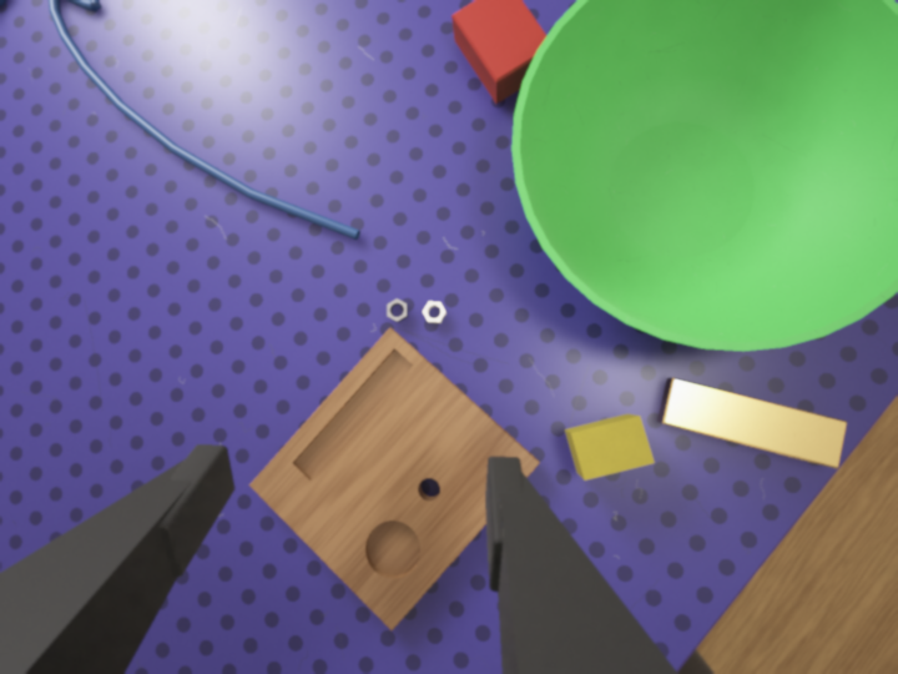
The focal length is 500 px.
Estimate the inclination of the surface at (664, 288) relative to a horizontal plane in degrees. 39 deg
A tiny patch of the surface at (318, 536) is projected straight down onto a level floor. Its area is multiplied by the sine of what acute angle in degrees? 90 deg
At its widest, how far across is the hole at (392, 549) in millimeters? 25 mm
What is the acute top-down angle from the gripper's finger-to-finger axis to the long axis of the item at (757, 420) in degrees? 13 deg
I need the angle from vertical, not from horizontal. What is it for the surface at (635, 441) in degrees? 90 deg
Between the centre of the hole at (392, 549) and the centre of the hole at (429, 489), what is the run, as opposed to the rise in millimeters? 31 mm
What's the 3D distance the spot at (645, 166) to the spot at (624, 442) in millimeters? 130 mm
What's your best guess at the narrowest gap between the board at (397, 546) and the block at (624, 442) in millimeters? 15 mm
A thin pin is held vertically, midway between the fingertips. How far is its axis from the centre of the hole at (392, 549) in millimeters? 46 mm
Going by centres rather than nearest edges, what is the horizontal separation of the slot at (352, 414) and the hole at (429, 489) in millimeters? 49 mm
